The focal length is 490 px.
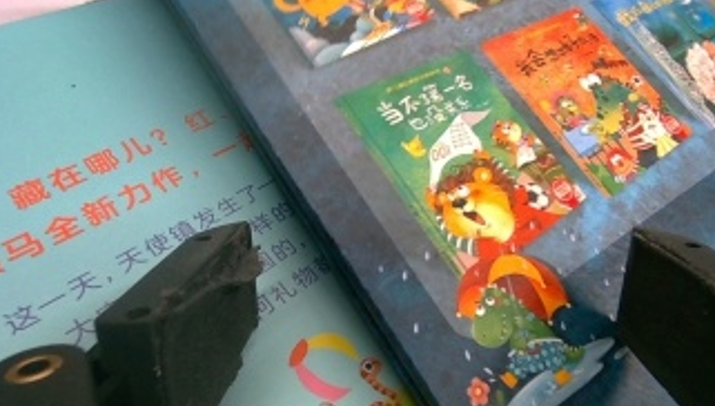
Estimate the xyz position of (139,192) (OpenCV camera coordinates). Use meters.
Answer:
(-0.057, -0.002, 0.131)

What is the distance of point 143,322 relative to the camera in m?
0.063

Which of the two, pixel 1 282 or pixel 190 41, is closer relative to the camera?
pixel 1 282

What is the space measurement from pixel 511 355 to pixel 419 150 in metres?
0.055

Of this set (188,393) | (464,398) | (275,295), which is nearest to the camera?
(188,393)

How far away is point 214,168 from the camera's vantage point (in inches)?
5.41

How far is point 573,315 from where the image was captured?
108mm

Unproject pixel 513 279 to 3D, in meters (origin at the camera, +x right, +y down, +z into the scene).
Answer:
(0.038, 0.019, 0.113)

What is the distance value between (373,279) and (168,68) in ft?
0.305

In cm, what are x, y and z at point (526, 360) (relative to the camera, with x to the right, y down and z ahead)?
(3.8, 3.6, 10.5)

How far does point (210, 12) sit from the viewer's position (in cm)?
13.6

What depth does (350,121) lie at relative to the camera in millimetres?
126

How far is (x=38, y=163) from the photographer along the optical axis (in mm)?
130

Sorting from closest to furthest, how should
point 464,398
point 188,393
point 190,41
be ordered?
point 188,393 < point 464,398 < point 190,41

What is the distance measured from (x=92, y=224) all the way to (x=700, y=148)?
169 mm

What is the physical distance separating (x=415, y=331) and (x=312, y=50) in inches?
3.12

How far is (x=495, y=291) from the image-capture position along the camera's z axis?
0.111 meters

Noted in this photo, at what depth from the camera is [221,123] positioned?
0.144 meters

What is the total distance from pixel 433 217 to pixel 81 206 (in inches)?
3.49

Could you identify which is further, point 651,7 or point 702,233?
point 651,7

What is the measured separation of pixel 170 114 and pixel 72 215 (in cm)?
3.8

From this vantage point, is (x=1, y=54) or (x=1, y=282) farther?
(x=1, y=54)

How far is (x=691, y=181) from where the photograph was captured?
0.430 ft
